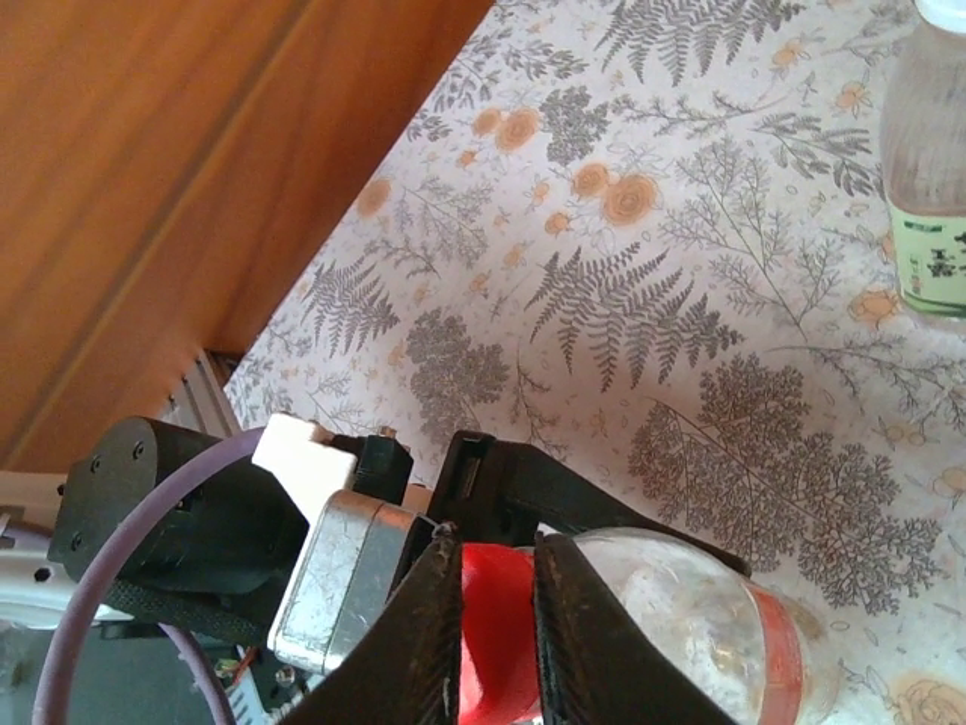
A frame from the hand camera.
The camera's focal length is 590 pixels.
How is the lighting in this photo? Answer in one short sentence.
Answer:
The patterned surface is brightly and evenly lit, while the lower left is darker.
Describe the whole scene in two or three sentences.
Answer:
A gripper with black fingers is holding a clear plastic bottle with red parts above a pale surface printed with grey ferns, leafy sprigs and orange flowers. Another clear container with a light green label stands at the right edge. An orange-brown surface fills the upper left, and a purple cable curves past the metal and black parts at the lower left.
Report fingertip-to-red cap located at (500, 642) range. (Unit: mm) Digits only.
Answer:
14
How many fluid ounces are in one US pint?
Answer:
16 fluid ounces
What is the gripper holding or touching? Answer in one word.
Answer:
Bottle
